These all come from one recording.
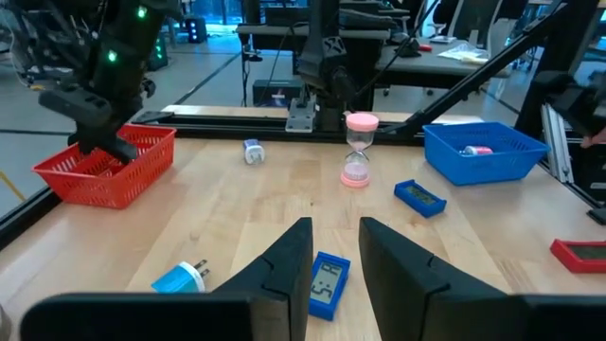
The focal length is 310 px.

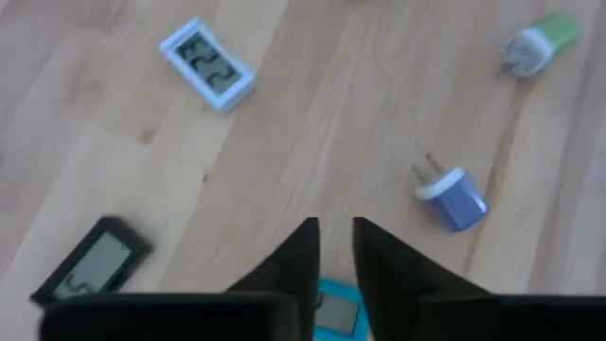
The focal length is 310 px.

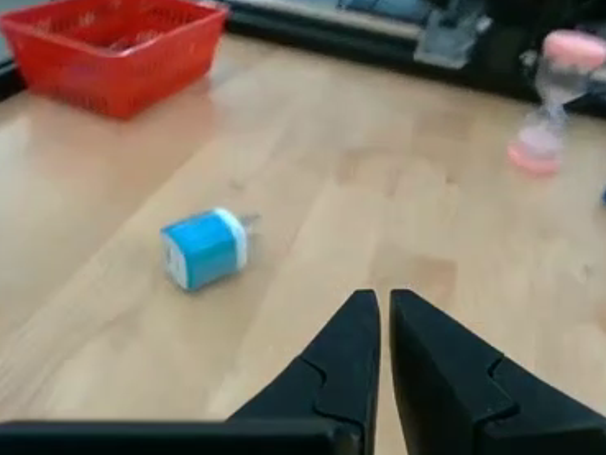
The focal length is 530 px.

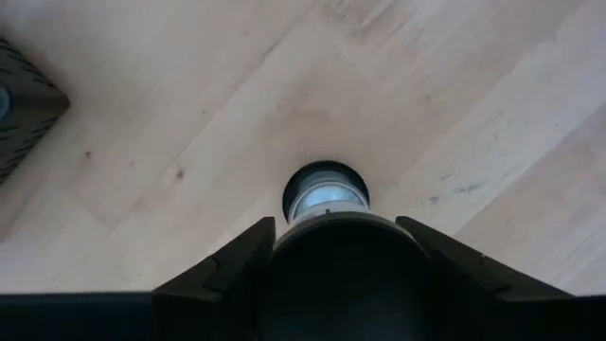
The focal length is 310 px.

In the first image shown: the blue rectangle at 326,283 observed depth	286 mm
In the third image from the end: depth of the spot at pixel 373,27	235 mm
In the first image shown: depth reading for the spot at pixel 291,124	585 mm
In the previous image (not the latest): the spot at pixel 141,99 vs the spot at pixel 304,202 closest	the spot at pixel 304,202
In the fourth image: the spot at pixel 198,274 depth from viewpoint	65 mm
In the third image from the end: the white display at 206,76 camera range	208 mm
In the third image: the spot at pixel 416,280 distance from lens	294 mm
